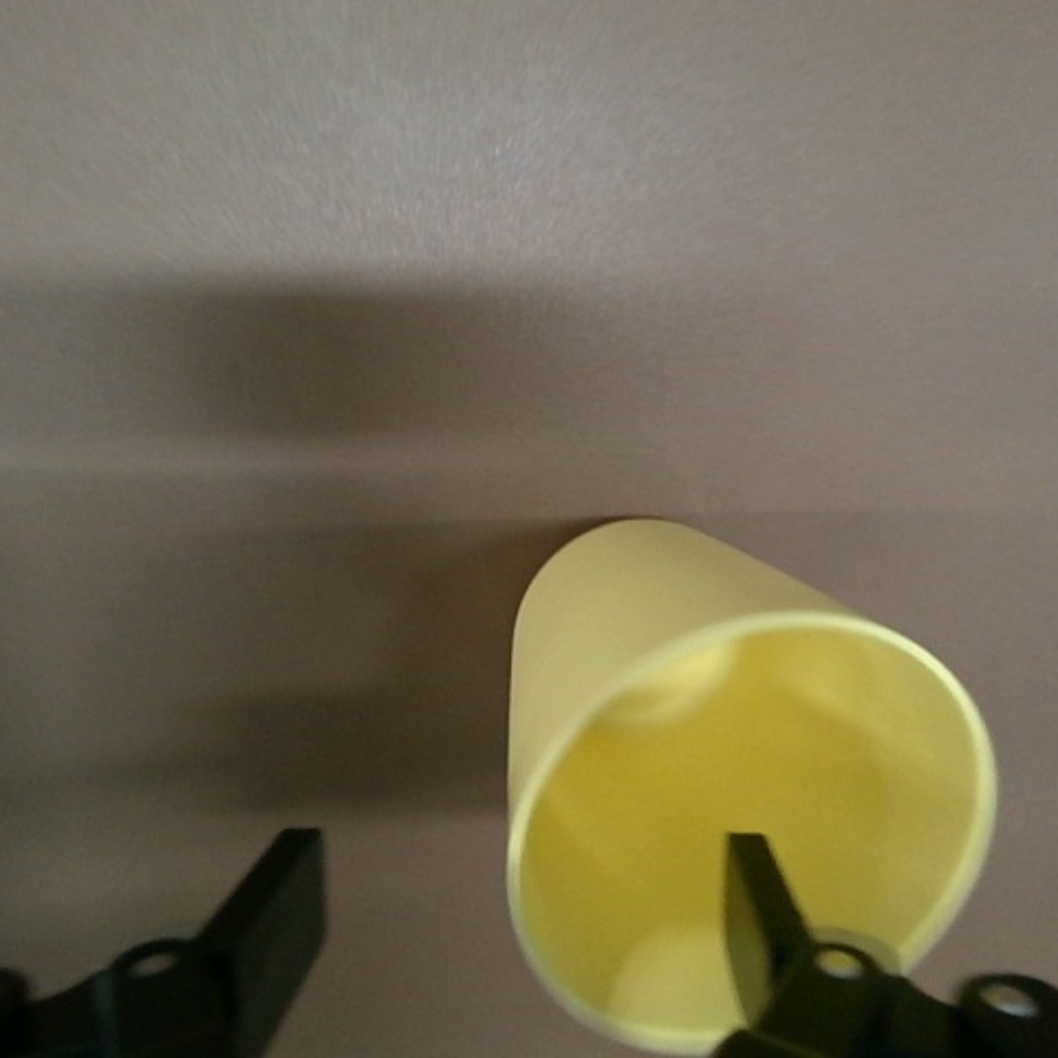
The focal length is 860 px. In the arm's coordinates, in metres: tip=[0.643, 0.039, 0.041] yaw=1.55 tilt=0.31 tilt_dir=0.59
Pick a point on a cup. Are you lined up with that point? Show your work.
Cup: at (750, 752)
Spot straight below the gripper: (526, 861)
Error right in the image: about 0.053 m
Error up in the image: about 0.005 m
Image right, in the arm's axes = (cos(yaw), sin(yaw)) = (cos(1.55), sin(1.55)) = (0.021, 1.000)
Image up, in the arm's axes = (-sin(yaw), cos(yaw)) = (-1.000, 0.021)
Move = error right * image right + error up * image up = 0.053 * (0.021, 1.000) + 0.005 * (-1.000, 0.021) = (-0.004, 0.053) m
Goal = tip + move = (0.643, 0.039) + (-0.004, 0.053) = (0.639, 0.092) m
Length of the move = sqrt((-0.004)^2 + 0.053^2) = 0.053 m
Lined up (within 0.02 m)? 0.053 >= 0.02, so no
